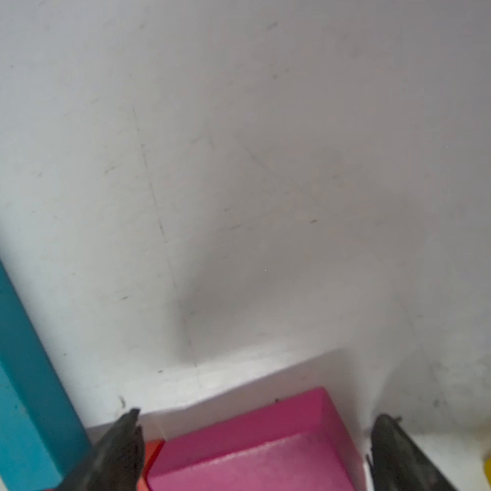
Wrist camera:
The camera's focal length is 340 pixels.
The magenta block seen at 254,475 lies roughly 0.4 in from the fingertips.
